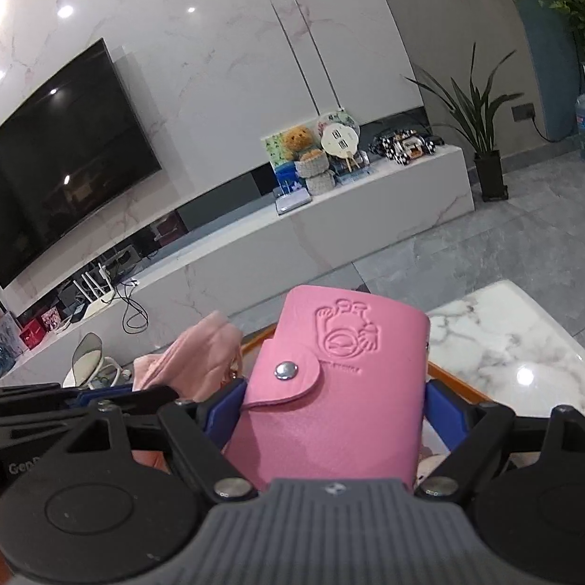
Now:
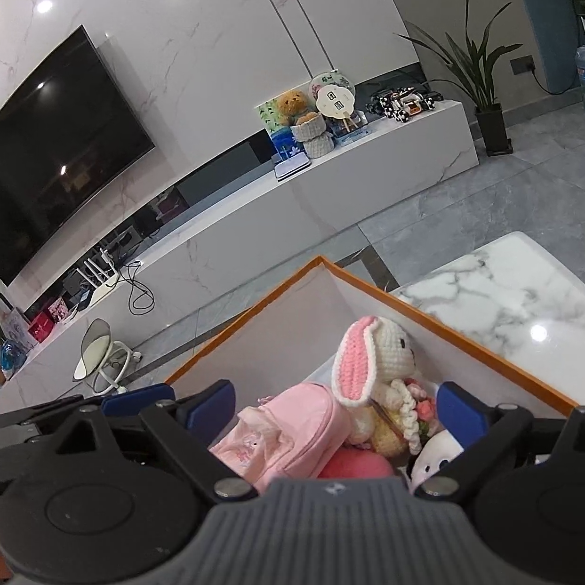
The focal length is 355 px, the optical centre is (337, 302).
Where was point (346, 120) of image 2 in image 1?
[349, 160]
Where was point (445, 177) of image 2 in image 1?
[441, 220]
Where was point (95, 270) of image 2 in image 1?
[91, 285]
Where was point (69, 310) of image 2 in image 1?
[62, 321]
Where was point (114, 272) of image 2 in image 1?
[110, 289]
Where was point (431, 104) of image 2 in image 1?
[432, 148]
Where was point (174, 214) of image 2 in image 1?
[173, 238]
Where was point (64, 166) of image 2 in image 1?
[68, 175]
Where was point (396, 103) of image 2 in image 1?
[398, 145]
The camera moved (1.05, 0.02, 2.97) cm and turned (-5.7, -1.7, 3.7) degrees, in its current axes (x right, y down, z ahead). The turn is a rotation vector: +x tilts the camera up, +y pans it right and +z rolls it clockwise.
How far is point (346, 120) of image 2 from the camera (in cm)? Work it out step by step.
Same point in image 1: (349, 160)
Lens distortion: too large to triangulate
Depth by eye ~ 132.2 cm
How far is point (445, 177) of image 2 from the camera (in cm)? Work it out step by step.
Same point in image 1: (441, 220)
Lens distortion: too large to triangulate
Depth by eye ~ 142.0 cm
